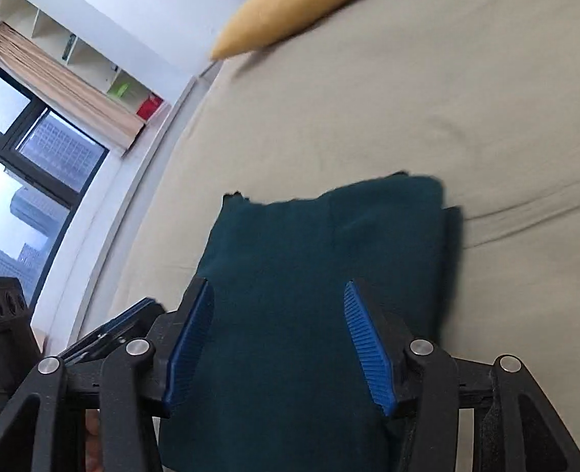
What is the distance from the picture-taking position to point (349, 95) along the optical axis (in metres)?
0.34

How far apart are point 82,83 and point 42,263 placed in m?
1.48

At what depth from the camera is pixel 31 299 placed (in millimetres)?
1799

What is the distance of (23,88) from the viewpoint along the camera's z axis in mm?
1729

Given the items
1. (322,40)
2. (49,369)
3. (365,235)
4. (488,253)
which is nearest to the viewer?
(49,369)

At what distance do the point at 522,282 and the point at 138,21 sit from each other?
218.5cm

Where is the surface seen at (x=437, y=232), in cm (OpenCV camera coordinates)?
(9.2, -0.1, 18.3)

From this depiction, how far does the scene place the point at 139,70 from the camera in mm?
1766

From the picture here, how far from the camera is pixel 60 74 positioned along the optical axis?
5.765ft

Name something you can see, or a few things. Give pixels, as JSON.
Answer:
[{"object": "garment", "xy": [311, 286]}]

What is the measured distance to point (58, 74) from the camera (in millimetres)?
1747

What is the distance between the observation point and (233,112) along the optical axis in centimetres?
59.8

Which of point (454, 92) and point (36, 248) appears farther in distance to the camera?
point (36, 248)

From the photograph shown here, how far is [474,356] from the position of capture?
13.7 centimetres

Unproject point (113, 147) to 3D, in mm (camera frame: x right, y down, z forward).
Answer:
(-1434, -697, 2199)

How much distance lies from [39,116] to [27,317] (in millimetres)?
2770

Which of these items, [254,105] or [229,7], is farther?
[229,7]

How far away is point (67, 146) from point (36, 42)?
100.0 cm
